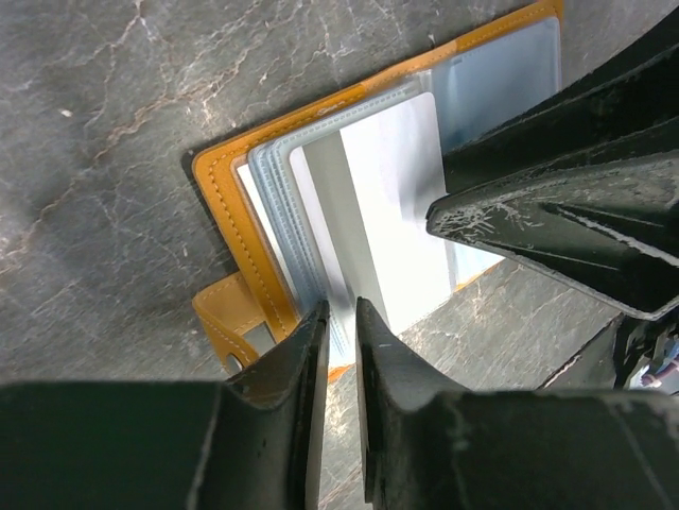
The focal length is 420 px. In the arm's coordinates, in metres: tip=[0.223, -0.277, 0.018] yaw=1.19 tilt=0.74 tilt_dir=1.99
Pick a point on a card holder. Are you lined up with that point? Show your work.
Card holder: at (250, 298)
Going straight down, the gripper lands at: (337, 309)
Offset right in the picture: about -0.030 m
Offset up in the picture: about 0.011 m
Picture right, in the arm's axes = (cos(yaw), sin(yaw)) = (cos(1.19), sin(1.19)) = (0.372, 0.928)
Picture up, in the arm's axes = (-sin(yaw), cos(yaw)) = (-0.928, 0.372)
Move = offset right * picture right + offset up * picture up = -0.030 * (0.372, 0.928) + 0.011 * (-0.928, 0.372) = (-0.021, -0.024) m
Goal = tip + move = (0.223, -0.277) + (-0.021, -0.024) = (0.202, -0.301) m
Distance to move = sqrt((-0.021)^2 + (-0.024)^2) = 0.032 m
Lined up (within 0.02 m)? 0.032 >= 0.02, so no
